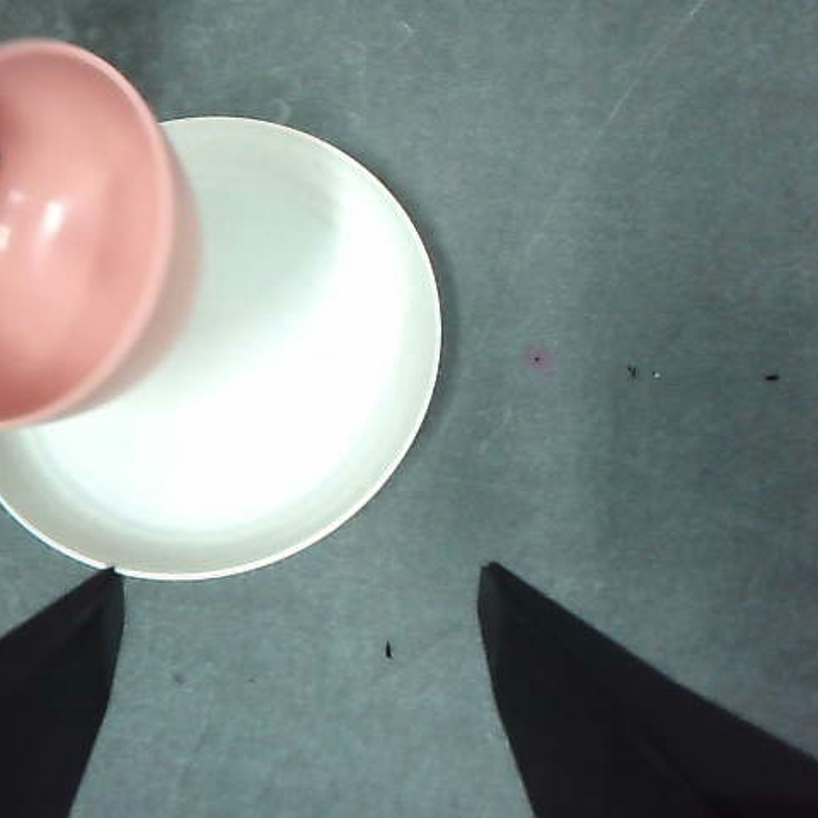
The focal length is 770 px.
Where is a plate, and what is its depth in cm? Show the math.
Location: (285, 358)
Endpoints: (102, 566), (364, 169)
Size in pixels = √((364 − 102)² + (566 − 169)²) = 476 px
Actual size ≈ 19.5 cm
Distance from the camera = focal length × actual size / size in pixels = 770 × 19.5 / 476 = 31.5 cm
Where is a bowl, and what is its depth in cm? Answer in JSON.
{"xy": [21, 239], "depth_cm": 27.3}
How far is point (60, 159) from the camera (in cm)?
26.5
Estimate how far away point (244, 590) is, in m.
0.306
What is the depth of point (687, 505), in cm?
29.9
